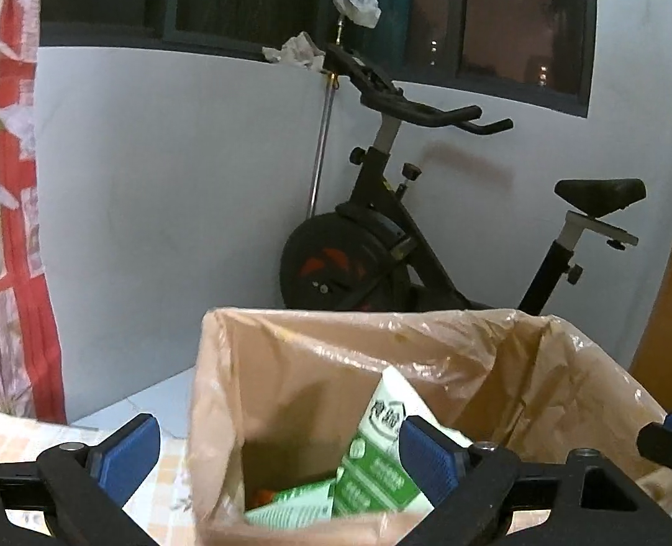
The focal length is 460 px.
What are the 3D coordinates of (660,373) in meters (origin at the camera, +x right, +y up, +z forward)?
(0.627, -0.170, 0.712)

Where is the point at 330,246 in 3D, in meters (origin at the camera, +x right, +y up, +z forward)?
(-0.018, 0.084, 1.463)

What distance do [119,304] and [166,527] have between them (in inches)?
35.44

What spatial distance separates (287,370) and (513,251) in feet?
4.065

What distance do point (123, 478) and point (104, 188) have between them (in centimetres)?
108.7

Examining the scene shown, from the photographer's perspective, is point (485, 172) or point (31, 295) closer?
point (31, 295)

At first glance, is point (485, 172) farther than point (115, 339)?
Yes

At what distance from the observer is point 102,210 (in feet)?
3.366

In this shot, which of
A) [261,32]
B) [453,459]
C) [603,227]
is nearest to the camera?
[453,459]

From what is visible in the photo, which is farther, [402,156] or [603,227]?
[402,156]

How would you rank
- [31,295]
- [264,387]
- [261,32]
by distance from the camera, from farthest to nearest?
[261,32], [31,295], [264,387]

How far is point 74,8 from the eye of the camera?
937 mm

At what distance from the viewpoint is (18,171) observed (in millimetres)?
565

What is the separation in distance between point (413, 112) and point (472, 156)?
43.7cm

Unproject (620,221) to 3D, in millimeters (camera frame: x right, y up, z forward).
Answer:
(843, 166, 1177)

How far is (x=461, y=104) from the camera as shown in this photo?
1421mm

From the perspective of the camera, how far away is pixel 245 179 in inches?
56.55

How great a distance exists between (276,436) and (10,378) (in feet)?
1.662

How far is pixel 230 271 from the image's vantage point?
1.481 meters

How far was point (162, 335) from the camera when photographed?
4.268ft

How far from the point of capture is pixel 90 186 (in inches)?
38.63

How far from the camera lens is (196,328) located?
55.70 inches

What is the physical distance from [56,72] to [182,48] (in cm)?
45.4
